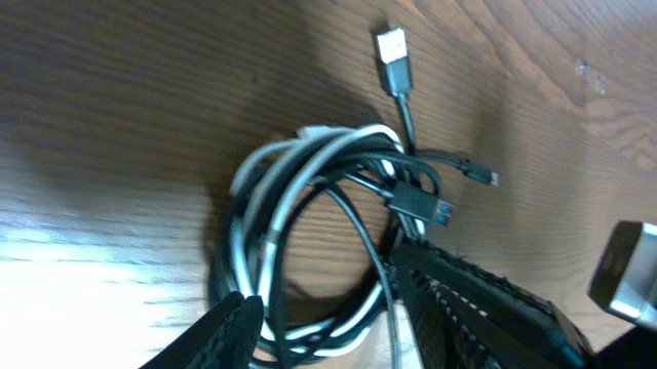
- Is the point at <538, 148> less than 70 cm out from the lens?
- Yes
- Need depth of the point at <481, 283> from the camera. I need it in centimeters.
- 15.3 cm
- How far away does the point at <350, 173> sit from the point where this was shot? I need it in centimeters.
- 15.9 cm
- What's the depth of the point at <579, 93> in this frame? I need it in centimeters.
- 31.6 cm
